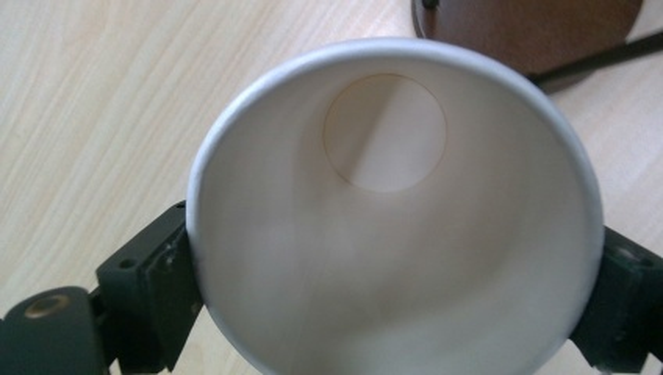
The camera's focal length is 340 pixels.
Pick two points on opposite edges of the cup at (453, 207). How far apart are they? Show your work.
Physical size ≈ 7.8 cm
Opposite edges: (186, 207), (601, 207)
Size in pixels = 601 − 186 = 415 px
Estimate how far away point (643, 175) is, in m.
0.177
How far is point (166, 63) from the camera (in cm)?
19.8
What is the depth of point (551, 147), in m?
0.063
